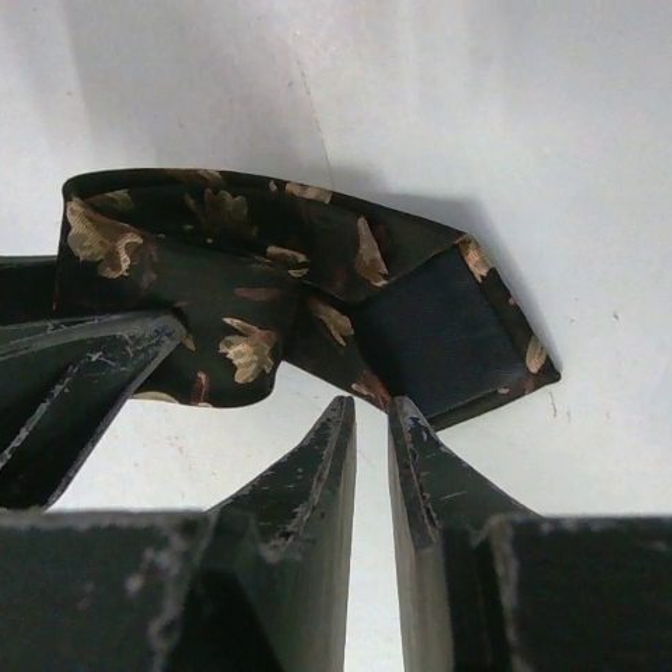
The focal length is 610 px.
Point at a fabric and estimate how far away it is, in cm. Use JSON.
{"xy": [307, 279], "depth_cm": 23.1}
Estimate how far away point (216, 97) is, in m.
0.241
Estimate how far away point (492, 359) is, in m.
0.208
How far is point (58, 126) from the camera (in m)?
0.291
